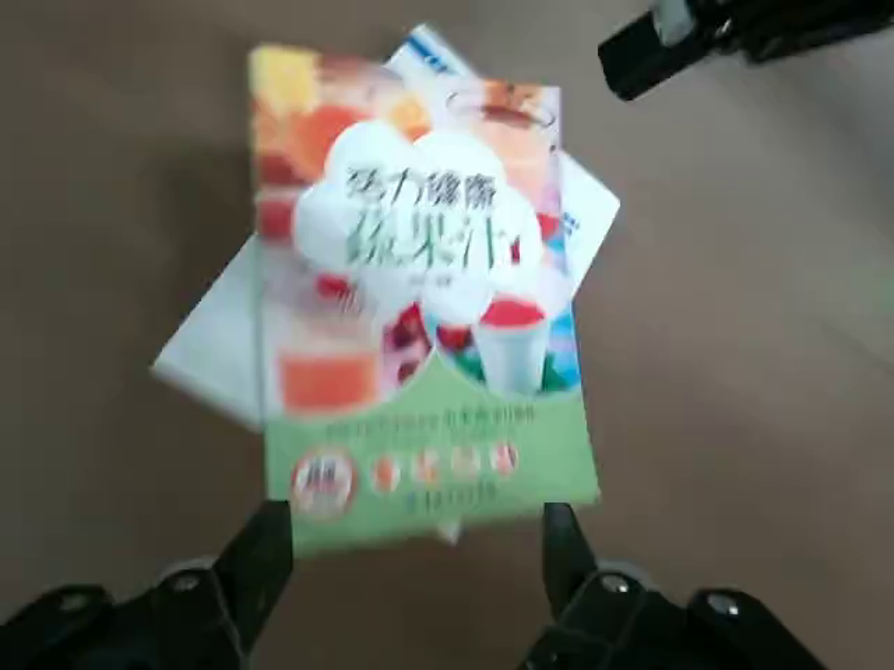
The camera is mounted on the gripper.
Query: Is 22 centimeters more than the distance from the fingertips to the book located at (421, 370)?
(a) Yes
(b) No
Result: a
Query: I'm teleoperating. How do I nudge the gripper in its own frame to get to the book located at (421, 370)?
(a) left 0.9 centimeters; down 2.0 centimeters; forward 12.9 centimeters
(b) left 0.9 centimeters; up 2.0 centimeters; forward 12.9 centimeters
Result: b
